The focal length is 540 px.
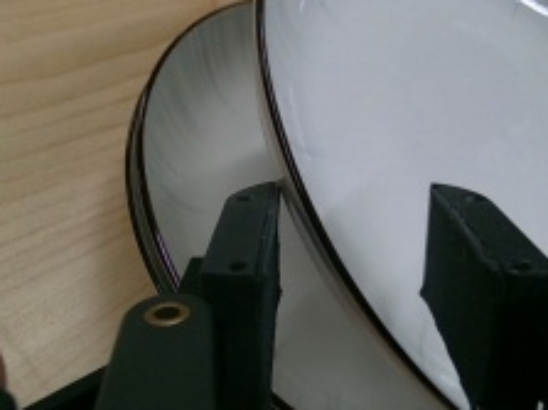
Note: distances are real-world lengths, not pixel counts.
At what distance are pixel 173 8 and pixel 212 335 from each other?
20.8 centimetres

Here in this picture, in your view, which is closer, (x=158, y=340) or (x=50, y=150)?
(x=158, y=340)

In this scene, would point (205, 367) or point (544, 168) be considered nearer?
point (205, 367)

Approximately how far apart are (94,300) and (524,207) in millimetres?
136

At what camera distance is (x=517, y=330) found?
0.07m

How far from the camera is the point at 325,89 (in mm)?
144

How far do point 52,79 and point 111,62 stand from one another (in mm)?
25

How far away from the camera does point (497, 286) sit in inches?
2.77

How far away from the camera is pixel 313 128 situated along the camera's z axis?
0.462ft

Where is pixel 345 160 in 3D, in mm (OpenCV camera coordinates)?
(19, -12, 138)

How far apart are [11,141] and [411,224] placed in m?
0.13

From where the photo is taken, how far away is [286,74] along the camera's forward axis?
132 mm

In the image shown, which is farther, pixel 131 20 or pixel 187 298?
pixel 131 20

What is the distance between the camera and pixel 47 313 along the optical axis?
149mm

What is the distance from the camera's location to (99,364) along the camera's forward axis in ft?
0.48

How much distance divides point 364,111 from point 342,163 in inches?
0.93

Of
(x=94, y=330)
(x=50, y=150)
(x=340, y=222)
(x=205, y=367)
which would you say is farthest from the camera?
(x=50, y=150)

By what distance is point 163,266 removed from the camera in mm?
116

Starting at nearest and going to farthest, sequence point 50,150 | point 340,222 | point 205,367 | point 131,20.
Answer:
point 205,367 → point 340,222 → point 50,150 → point 131,20

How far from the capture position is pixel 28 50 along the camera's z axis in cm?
19.6

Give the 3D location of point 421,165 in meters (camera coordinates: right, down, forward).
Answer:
(0.044, -0.012, 0.157)

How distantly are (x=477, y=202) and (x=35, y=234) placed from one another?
125mm

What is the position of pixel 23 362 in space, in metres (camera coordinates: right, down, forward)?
(-0.064, 0.040, 0.140)
